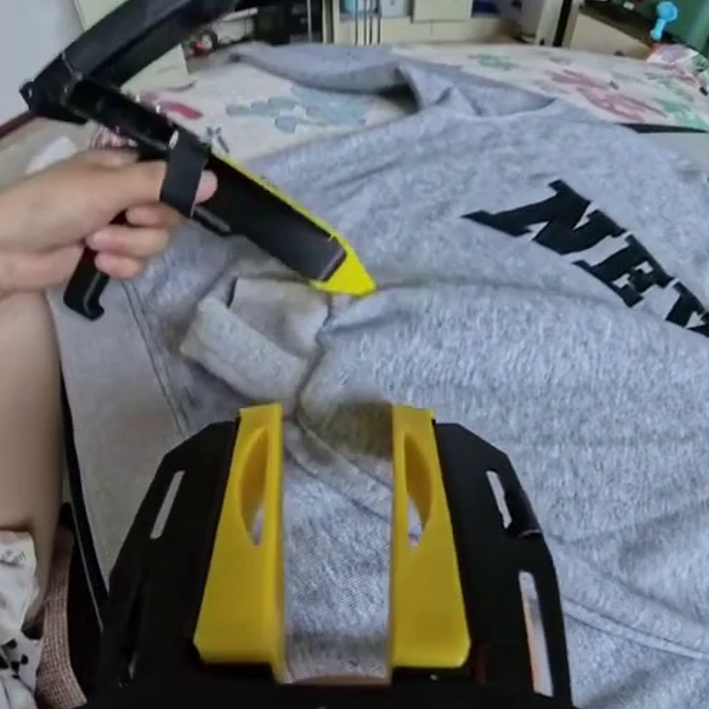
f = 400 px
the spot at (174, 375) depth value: 11.4 inches.
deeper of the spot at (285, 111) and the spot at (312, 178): The spot at (285, 111).
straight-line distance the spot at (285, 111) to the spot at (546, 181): 15.6 inches.
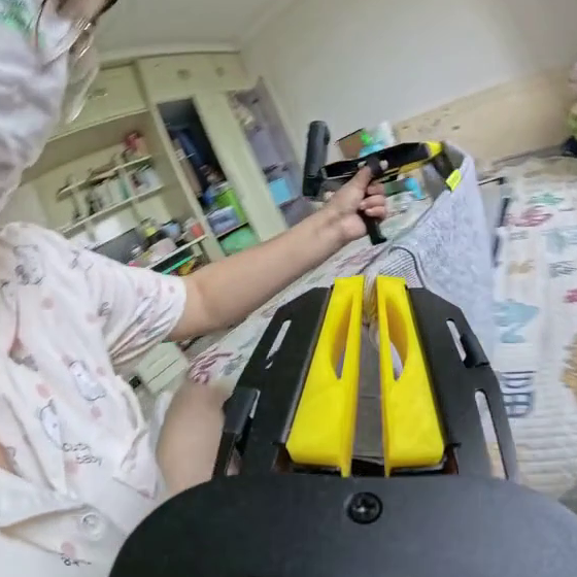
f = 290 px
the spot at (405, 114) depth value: 110.7 inches.
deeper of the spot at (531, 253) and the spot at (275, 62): The spot at (275, 62).
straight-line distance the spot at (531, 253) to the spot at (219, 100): 168.1 inches.
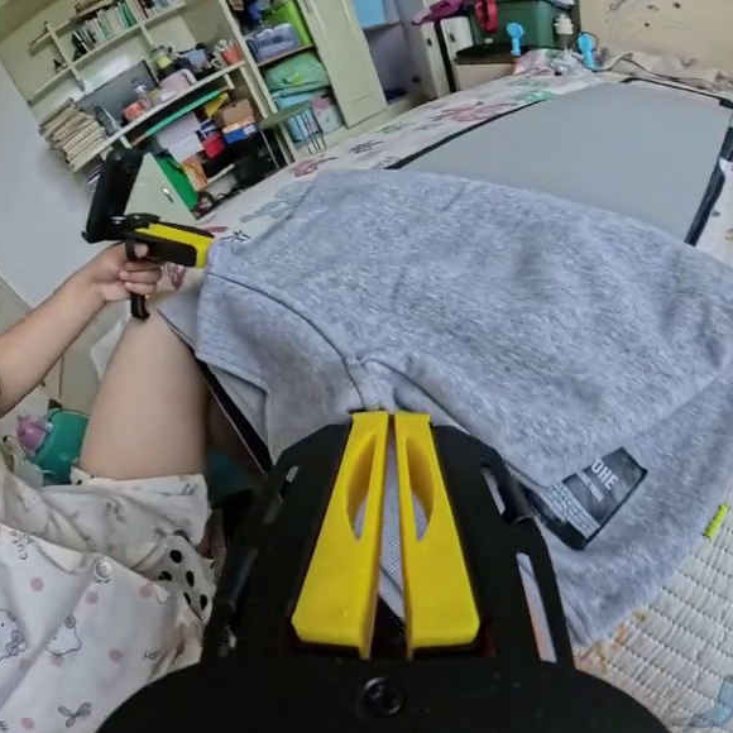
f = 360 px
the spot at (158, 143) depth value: 98.0 inches.
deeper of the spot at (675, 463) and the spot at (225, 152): The spot at (225, 152).
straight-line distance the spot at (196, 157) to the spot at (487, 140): 120.9 inches.
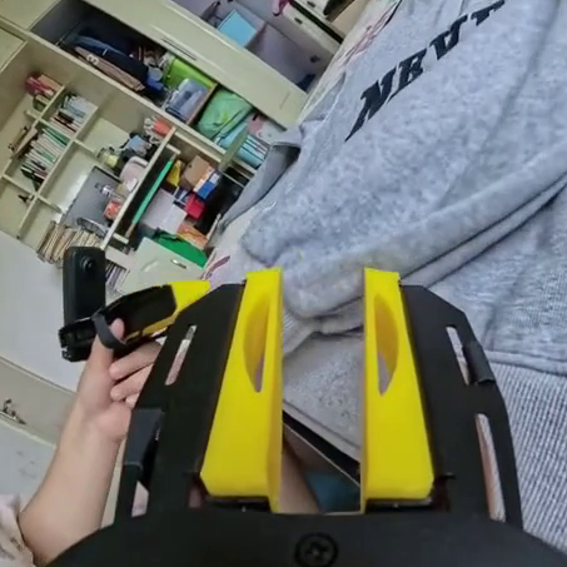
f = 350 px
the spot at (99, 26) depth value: 108.1 inches.
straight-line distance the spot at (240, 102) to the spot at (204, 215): 48.2 inches.
